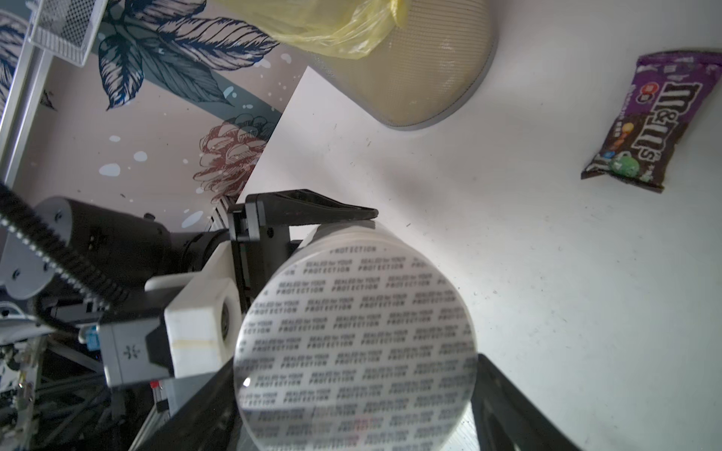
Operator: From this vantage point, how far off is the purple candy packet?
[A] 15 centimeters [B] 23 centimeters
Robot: B
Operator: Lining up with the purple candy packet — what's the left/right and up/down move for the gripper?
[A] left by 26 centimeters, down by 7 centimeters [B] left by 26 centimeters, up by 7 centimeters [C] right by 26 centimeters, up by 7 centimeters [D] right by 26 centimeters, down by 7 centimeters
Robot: C
